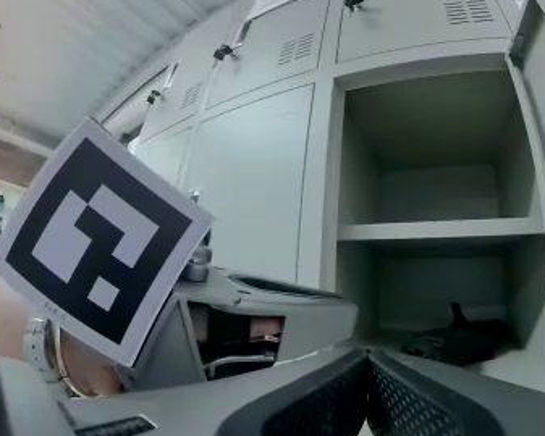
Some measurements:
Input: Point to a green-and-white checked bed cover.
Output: I don't see the green-and-white checked bed cover anywhere in the frame.
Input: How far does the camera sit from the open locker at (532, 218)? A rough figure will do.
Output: About 17 cm.
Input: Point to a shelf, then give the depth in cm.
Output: (426, 231), 25 cm
